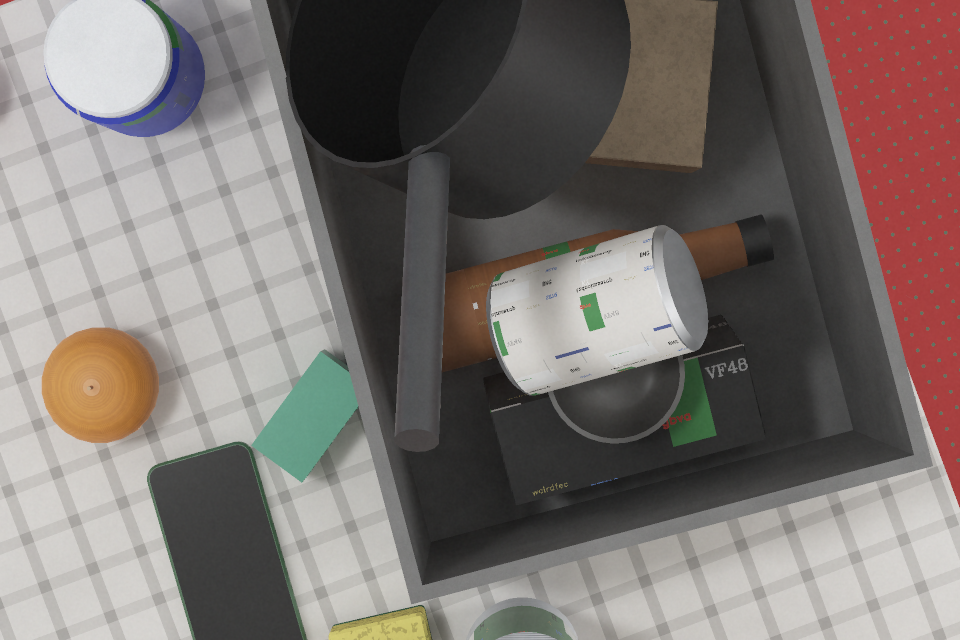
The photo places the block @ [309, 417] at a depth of 4.9ft.
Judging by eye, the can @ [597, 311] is 4.3ft from the camera.
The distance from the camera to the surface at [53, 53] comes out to 4.5ft.
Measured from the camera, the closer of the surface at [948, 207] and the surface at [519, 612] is the surface at [519, 612].
